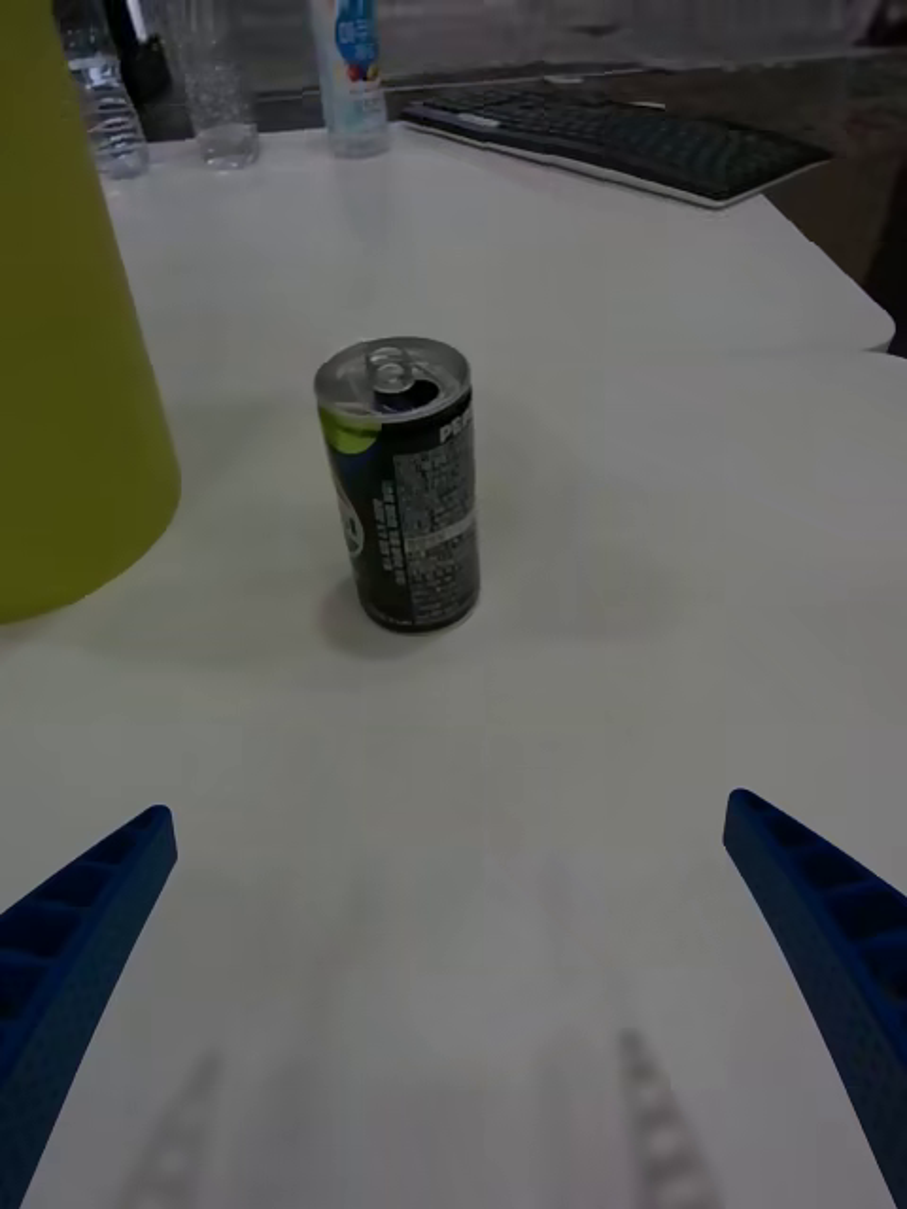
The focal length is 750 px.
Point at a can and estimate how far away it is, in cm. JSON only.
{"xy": [399, 486], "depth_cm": 24.7}
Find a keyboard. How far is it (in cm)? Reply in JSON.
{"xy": [607, 142], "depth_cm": 67.6}
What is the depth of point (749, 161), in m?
0.628
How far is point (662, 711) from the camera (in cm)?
26.8
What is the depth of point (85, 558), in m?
0.319
